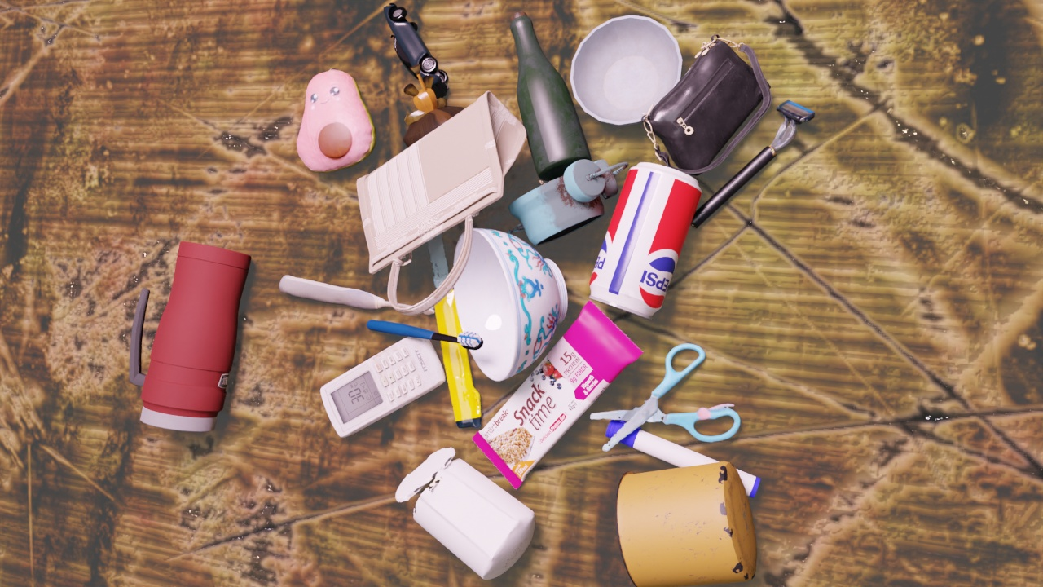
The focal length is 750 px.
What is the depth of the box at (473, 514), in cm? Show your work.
Endpoints: (416, 468), (521, 557)
Physical size: about 13.1 cm
Size in pixels = sqrt((521 - 416)^2 + (557 - 468)^2) = 138 px
Depth = focal length * physical size / size in pixels = 750 * 13.1 / 138 = 71.2 cm
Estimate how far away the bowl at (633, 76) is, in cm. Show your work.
Endpoints: (570, 70), (681, 70)
Physical size: about 10.8 cm
Size in pixels = 681 - 570 = 111 px
Depth = focal length * physical size / size in pixels = 750 * 10.8 / 111 = 73.0 cm
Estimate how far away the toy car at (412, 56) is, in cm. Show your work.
Endpoints: (386, 6), (442, 98)
Physical size: about 11.5 cm
Size in pixels = sqrt((442 - 386)^2 + (98 - 6)^2) = 108 px
Depth = focal length * physical size / size in pixels = 750 * 11.5 / 108 = 79.9 cm
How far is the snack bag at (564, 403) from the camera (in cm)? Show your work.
Endpoints: (616, 325), (491, 462)
Physical size: about 17.6 cm
Size in pixels = sqrt((616 - 491)^2 + (462 - 325)^2) = 185 px
Depth = focal length * physical size / size in pixels = 750 * 17.6 / 185 = 71.4 cm
